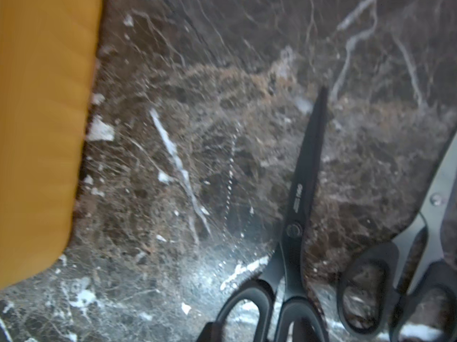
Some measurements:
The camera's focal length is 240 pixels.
Quick one: gripper-relative move to the shallow yellow-orange plastic storage box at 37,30, all three components? Reply in plain English. Approximately 10.9 cm to the left, 10.5 cm up and 7.9 cm forward.
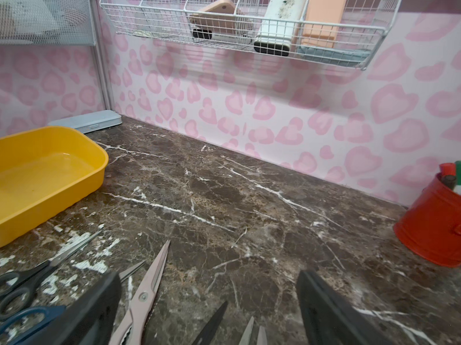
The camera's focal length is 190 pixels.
Quick one: gripper-relative move to the pink scissors at 130,324, all three components? Reply in plain English. Approximately 9.0 cm to the left, 16.1 cm down and 6.5 cm forward.
